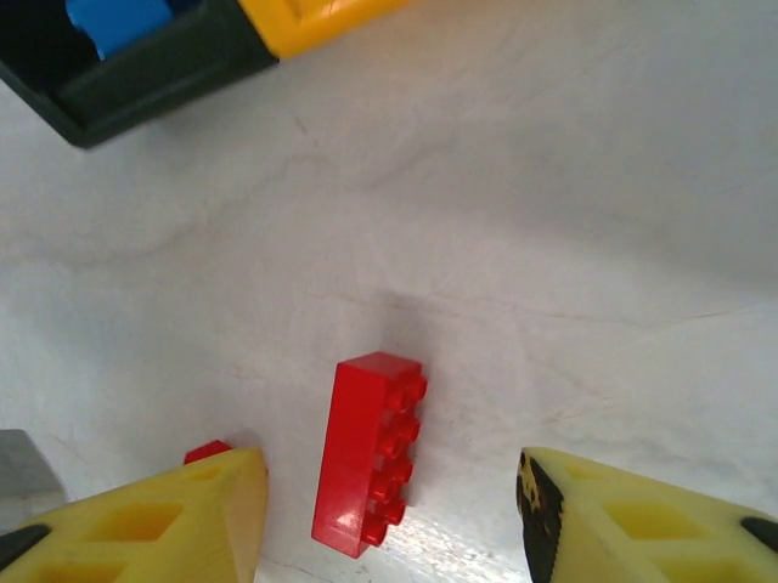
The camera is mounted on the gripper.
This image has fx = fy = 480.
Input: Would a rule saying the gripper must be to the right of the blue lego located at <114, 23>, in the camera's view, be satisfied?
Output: yes
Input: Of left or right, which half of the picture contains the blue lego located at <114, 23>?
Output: left
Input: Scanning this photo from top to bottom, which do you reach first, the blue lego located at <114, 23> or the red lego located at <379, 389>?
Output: the blue lego
